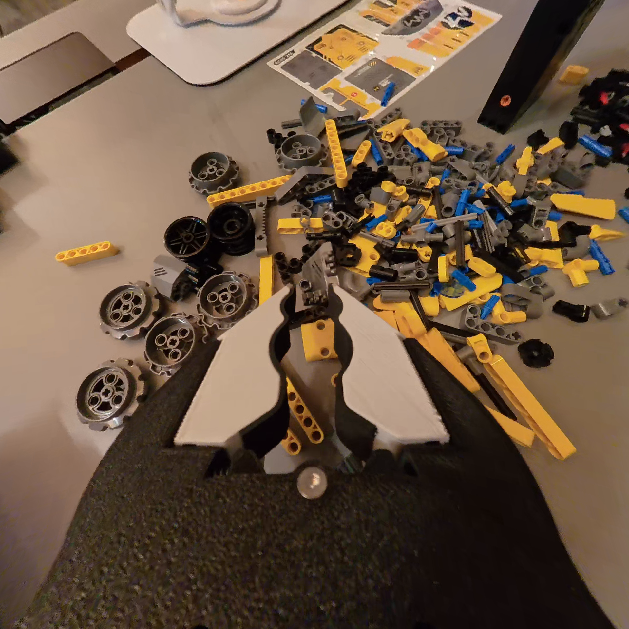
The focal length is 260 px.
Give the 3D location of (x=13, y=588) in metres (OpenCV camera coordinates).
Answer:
(-0.151, 0.137, 0.132)

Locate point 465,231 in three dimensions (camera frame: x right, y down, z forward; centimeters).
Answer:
(9.5, -5.3, 16.7)

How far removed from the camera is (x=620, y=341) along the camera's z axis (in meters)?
0.150

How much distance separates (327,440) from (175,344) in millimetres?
107

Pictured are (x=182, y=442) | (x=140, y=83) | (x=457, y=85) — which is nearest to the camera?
(x=182, y=442)

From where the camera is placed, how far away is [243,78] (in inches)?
10.00

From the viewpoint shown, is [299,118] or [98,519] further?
[299,118]

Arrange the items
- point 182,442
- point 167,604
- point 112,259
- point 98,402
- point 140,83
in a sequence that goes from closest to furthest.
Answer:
point 167,604 < point 182,442 < point 98,402 < point 112,259 < point 140,83

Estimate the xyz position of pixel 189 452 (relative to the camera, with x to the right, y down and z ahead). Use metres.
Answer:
(-0.029, 0.032, 0.061)

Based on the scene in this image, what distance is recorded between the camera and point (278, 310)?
11.1 cm

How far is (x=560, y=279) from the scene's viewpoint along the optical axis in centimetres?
16.5

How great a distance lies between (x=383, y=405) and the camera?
0.072 meters

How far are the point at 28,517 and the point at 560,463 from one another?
0.921 ft

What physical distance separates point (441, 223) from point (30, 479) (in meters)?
0.284

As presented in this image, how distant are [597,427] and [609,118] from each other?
0.226 m

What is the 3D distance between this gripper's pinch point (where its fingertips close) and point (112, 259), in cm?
15.8

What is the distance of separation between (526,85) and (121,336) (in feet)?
1.023

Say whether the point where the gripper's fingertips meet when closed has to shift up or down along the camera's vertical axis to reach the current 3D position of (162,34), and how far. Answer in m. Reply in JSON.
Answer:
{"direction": "up", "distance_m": 0.285}

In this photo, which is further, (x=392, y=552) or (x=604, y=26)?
(x=604, y=26)

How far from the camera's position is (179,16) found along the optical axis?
27.4cm

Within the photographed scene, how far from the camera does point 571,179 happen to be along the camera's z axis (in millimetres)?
180

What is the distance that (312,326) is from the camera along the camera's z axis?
0.158 metres

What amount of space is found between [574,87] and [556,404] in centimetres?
26.0

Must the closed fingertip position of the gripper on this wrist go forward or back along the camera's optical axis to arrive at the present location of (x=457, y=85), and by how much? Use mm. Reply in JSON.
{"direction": "forward", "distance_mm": 76}

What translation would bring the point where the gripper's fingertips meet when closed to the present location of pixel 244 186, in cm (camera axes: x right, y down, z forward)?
(-5.3, -8.2, 4.6)

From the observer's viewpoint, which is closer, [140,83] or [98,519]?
[98,519]

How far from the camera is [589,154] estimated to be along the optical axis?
0.572ft
